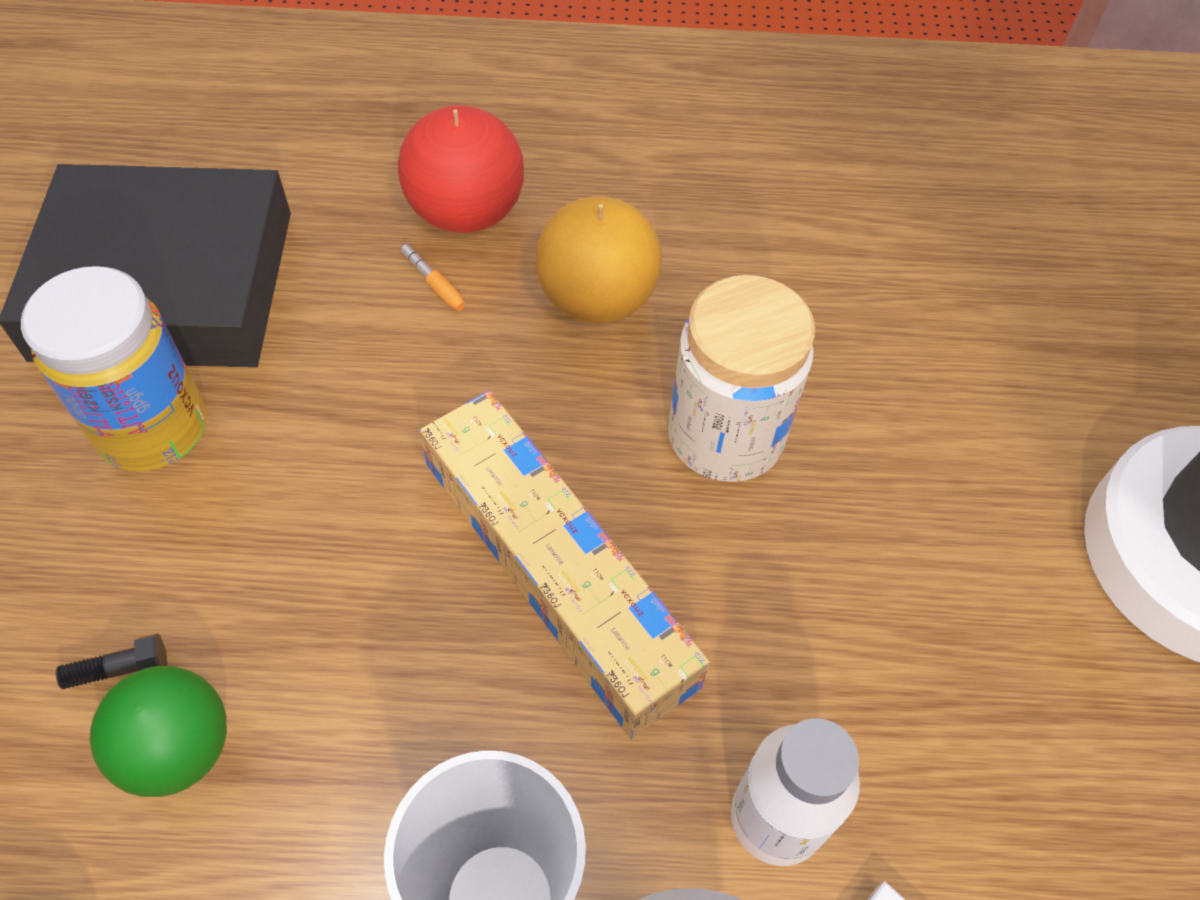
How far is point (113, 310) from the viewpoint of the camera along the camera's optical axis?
514 mm

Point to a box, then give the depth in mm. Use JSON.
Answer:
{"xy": [168, 247], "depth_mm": 621}

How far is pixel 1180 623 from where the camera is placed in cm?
52.8

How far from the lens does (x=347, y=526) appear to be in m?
0.57

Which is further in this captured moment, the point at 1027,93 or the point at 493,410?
the point at 1027,93

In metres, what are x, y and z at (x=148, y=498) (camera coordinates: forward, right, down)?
(0.580, -0.240, 0.026)

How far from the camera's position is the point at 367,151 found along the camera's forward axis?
72.0 centimetres

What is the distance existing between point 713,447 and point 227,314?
0.900ft

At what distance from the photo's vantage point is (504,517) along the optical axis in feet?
1.76

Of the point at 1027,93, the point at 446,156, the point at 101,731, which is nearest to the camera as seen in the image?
the point at 101,731

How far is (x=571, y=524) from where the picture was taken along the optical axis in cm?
53.6

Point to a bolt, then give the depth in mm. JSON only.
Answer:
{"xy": [114, 663], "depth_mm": 516}

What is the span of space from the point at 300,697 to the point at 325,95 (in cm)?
42.6

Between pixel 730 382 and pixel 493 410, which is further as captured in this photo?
pixel 493 410

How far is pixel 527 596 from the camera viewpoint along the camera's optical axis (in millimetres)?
549

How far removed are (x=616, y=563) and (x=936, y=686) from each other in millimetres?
170

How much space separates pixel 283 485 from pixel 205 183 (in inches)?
7.80

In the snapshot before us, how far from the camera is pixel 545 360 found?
0.63m

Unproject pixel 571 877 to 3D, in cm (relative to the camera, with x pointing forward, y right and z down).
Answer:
(39.4, -1.0, 15.5)
